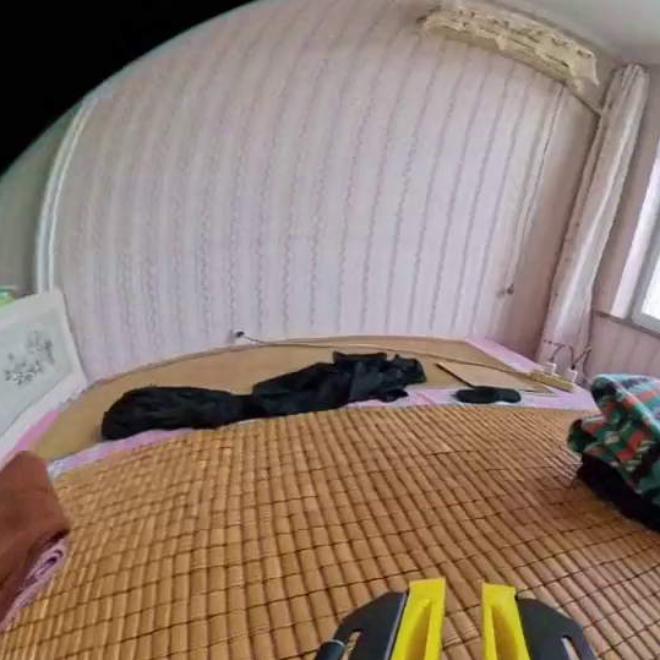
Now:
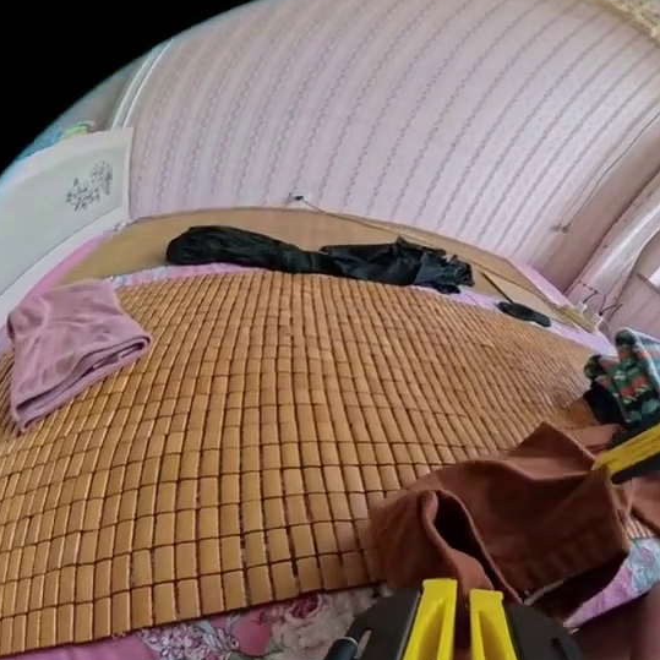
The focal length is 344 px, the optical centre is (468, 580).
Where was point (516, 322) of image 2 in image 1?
[478, 409]
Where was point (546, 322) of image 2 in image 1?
[515, 397]
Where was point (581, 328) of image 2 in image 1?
[557, 391]
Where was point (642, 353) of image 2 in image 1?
[628, 400]
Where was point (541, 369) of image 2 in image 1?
[518, 459]
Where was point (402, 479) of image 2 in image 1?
out of view
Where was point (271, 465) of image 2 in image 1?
out of view
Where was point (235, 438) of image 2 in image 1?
out of view
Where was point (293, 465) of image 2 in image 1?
out of view
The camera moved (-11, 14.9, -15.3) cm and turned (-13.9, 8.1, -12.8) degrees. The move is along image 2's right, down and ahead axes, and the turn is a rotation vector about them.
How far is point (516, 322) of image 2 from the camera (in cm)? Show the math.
In image 1: (478, 409)
Lens distortion: too large to triangulate
Depth by eye ~ 92.4 cm
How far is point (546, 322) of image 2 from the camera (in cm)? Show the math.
In image 1: (515, 397)
Lens distortion: too large to triangulate
Depth by eye ~ 103.5 cm
